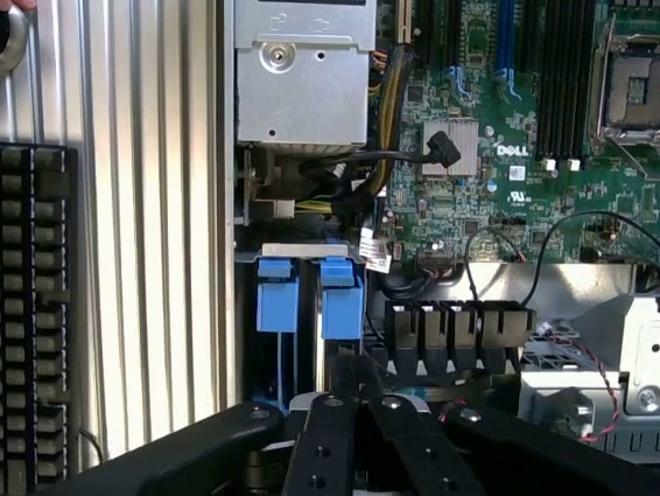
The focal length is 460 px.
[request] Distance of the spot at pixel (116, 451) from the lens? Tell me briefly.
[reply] The spot at pixel (116, 451) sits about 418 mm away.
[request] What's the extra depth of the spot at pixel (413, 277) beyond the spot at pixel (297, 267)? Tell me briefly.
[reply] The spot at pixel (413, 277) sits 142 mm further back.
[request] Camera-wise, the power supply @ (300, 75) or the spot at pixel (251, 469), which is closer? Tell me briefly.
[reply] The spot at pixel (251, 469).
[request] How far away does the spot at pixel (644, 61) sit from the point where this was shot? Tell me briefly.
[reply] The depth is 377 mm.
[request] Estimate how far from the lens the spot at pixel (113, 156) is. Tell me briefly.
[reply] Around 378 mm.
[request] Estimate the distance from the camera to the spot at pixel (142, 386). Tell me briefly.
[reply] Around 410 mm.
